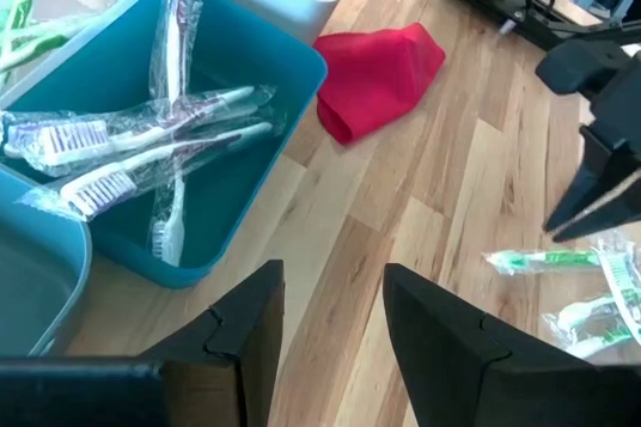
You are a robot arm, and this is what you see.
Query: In the wrist cam view, is the teal bin located at column 262, row 72 up or down from where the gripper points, and by how much?
[A] down 6.0 centimetres
[B] up 6.0 centimetres
Result: [B]
Query: How deep is the teal bin located at column 262, row 72 relative to the fingertips, in the gripper's pointing direction?
[A] 15.6 centimetres
[B] 22.2 centimetres
Result: [B]
Query: Which way must you shift to be aligned with the teal bin located at column 262, row 72: left or right?
[A] right
[B] left
Result: [B]
